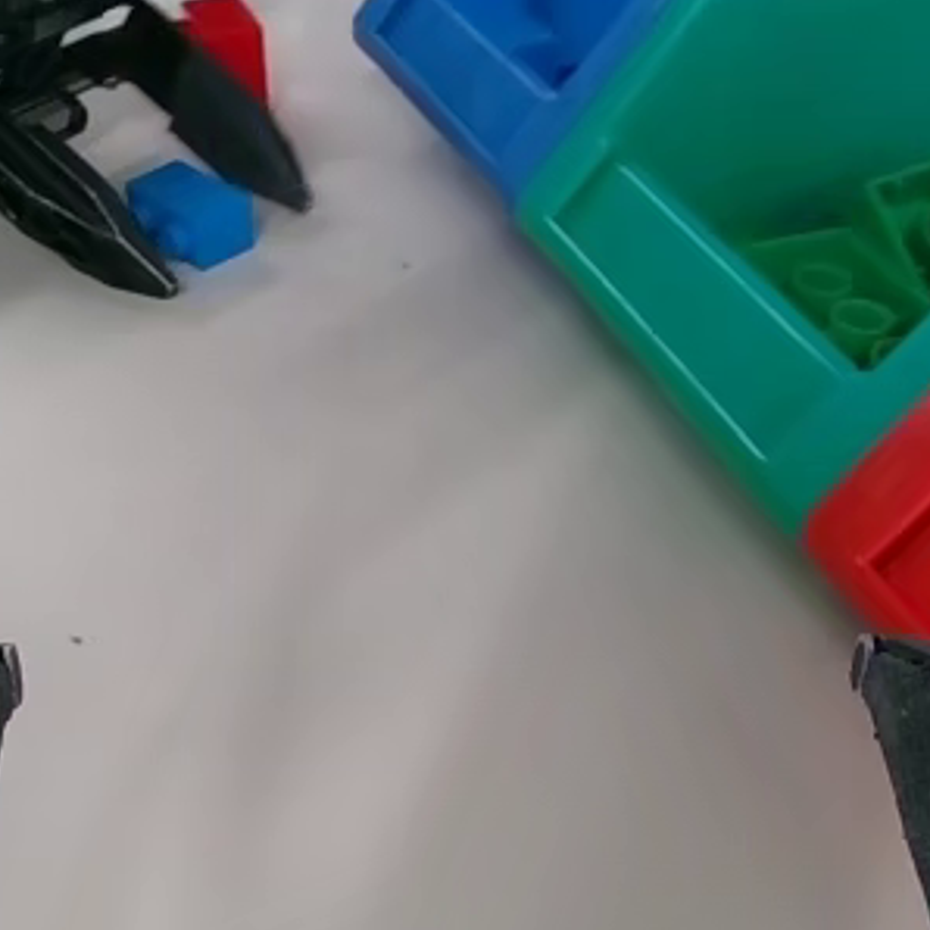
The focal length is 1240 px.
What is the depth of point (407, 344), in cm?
30.7
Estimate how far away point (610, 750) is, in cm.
22.0
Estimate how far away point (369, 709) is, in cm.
22.8
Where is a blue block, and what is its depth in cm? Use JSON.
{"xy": [191, 210], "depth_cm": 32.6}
